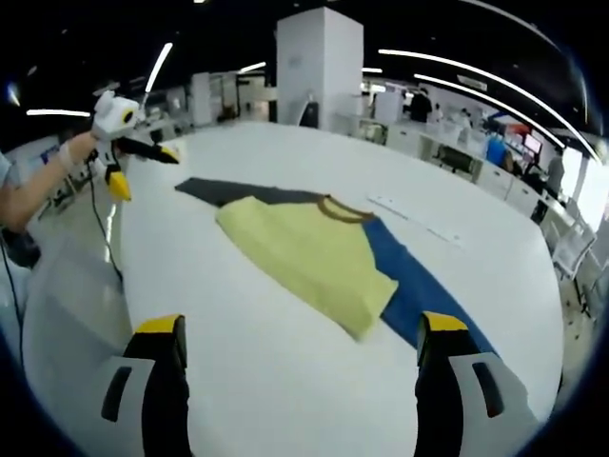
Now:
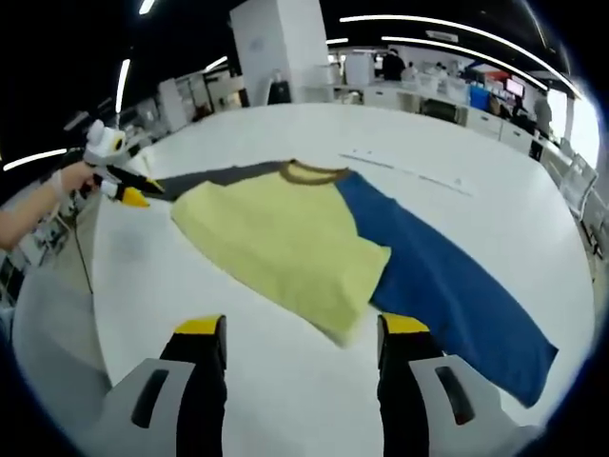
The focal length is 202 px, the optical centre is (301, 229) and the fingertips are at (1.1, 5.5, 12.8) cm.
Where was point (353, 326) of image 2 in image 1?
[369, 329]
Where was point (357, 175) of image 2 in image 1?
[379, 221]
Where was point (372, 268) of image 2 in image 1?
[384, 294]
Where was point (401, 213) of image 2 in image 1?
[409, 259]
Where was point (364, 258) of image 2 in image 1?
[379, 286]
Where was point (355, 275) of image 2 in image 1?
[371, 296]
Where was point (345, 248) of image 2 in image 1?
[365, 275]
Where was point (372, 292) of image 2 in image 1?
[382, 310]
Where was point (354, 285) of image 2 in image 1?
[370, 302]
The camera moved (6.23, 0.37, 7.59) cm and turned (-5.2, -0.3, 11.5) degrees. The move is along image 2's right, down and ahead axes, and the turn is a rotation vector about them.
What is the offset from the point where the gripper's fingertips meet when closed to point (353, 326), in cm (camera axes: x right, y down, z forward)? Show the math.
In image 1: (369, 329)
Lens distortion: too large to triangulate
Depth ≈ 15.1 cm
Right of the camera ≈ 4.4 cm
Down from the camera ≈ 8.1 cm
From the fingertips = (right, down, depth) - fingertips = (4.4, 8.1, 15.1) - (1.1, 5.5, 12.8) = (3.3, 2.6, 2.3) cm
Is that point where the fingertips would close? no
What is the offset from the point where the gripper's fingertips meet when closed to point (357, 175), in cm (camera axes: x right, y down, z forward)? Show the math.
In image 1: (379, 221)
Lens distortion: too large to triangulate
Depth ≈ 32.4 cm
Right of the camera ≈ 9.5 cm
Down from the camera ≈ -9.1 cm
From the fingertips = (right, down, depth) - fingertips = (9.5, -9.1, 32.4) - (1.1, 5.5, 12.8) = (8.4, -14.6, 19.6) cm
Is that point where the fingertips would close? no
